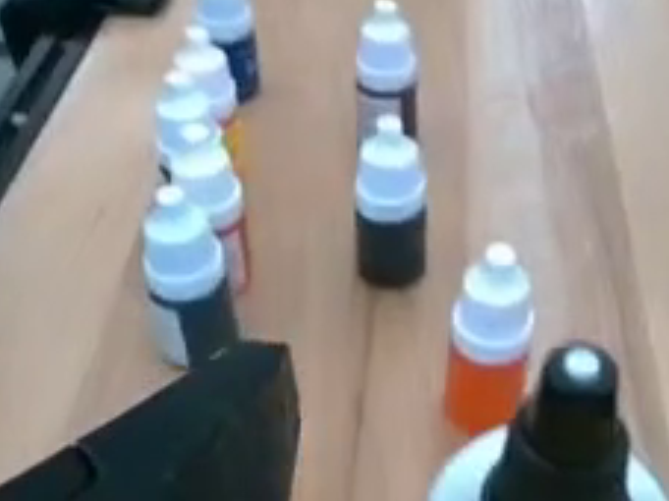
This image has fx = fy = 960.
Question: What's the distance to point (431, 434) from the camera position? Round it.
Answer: 0.22 meters

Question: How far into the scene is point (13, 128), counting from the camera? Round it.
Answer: 0.33 meters

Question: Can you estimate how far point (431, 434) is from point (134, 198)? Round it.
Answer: 0.12 meters

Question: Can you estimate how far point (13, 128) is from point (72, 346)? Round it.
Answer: 0.11 meters

